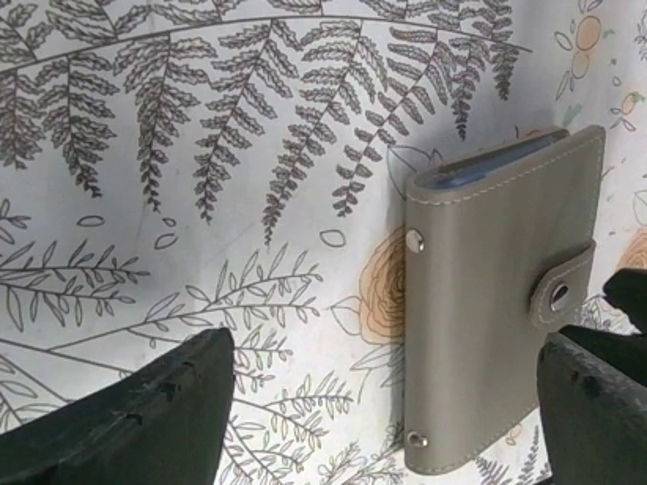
(1) Camera-to-surface at (632, 158) range?
(A) 10.1 inches
(B) 4.7 inches
Solution: (A)
(2) Camera-to-surface at (301, 244) range?
(A) 4.6 inches
(B) 6.8 inches
(C) 2.1 inches
(D) 3.1 inches
Solution: (B)
(3) Camera-to-surface at (433, 37) range?
(A) 4.6 inches
(B) 6.8 inches
Solution: (B)
(4) Camera-to-surface at (276, 213) range?
(A) 60.2 inches
(B) 28.6 inches
(C) 13.6 inches
(D) 6.5 inches
Solution: (D)
